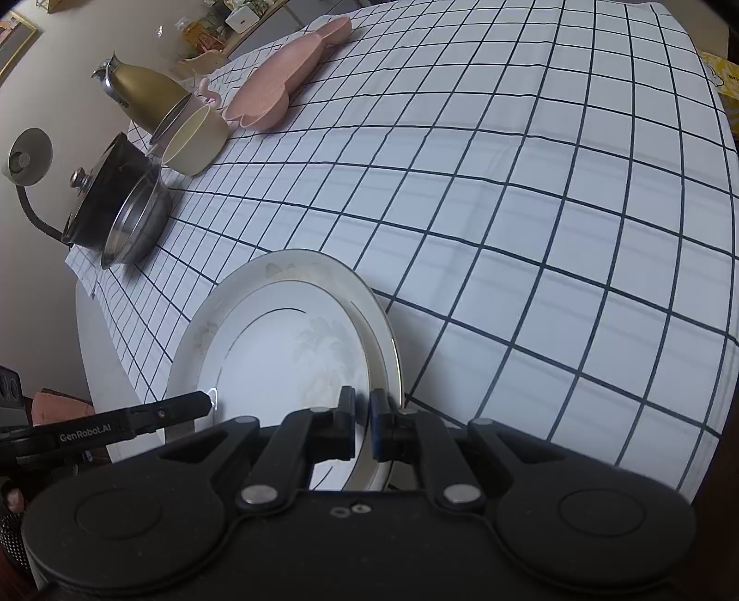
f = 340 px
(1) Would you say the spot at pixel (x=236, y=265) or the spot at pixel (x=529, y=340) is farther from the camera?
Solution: the spot at pixel (x=236, y=265)
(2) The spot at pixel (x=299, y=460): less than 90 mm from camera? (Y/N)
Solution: Y
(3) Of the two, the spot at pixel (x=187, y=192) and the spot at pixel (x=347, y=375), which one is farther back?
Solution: the spot at pixel (x=187, y=192)
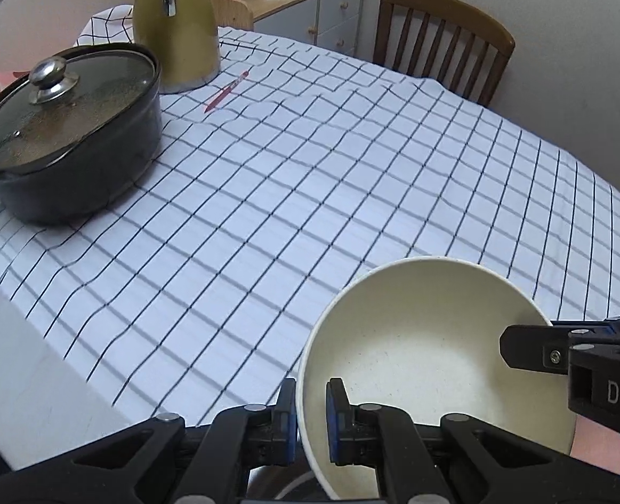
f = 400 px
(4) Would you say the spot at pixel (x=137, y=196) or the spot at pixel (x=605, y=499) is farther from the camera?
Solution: the spot at pixel (x=137, y=196)
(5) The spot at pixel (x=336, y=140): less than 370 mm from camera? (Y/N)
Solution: N
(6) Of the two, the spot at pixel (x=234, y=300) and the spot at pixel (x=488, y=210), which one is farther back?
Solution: the spot at pixel (x=488, y=210)
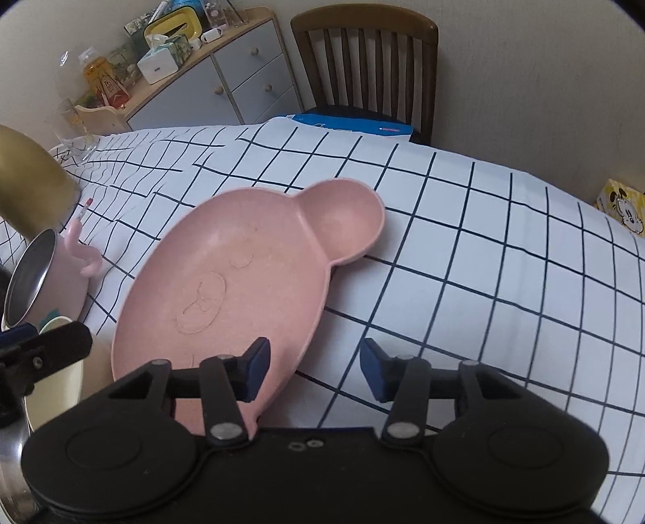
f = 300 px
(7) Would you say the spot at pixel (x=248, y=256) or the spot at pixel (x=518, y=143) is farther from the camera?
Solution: the spot at pixel (x=518, y=143)
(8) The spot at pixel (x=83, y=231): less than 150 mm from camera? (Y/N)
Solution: N
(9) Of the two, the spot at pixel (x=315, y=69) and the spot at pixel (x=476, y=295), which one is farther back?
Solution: the spot at pixel (x=315, y=69)
